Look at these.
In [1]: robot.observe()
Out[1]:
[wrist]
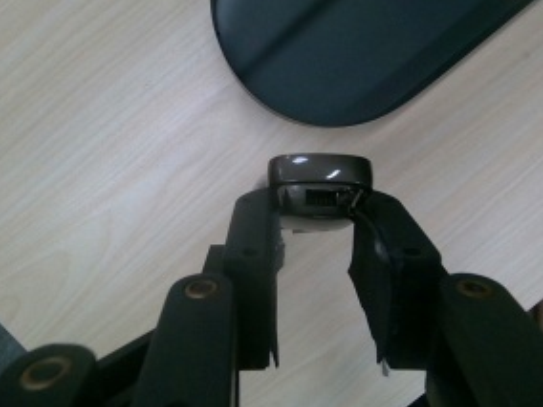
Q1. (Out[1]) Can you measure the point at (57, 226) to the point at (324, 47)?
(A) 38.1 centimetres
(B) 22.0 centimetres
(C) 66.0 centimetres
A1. B

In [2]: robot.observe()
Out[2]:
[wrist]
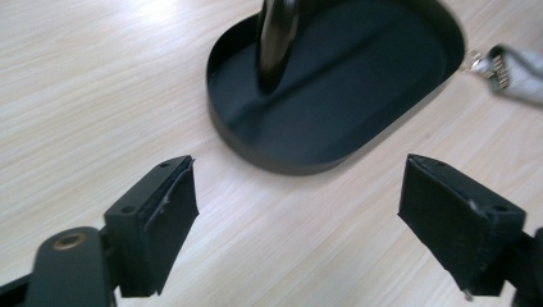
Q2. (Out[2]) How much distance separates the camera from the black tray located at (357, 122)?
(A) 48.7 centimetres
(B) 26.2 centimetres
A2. B

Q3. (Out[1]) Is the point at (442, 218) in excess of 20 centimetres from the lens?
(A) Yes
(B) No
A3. A

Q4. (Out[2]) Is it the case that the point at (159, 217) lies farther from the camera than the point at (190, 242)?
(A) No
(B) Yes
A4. A

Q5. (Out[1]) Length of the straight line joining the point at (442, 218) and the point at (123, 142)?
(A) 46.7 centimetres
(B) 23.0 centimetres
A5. B

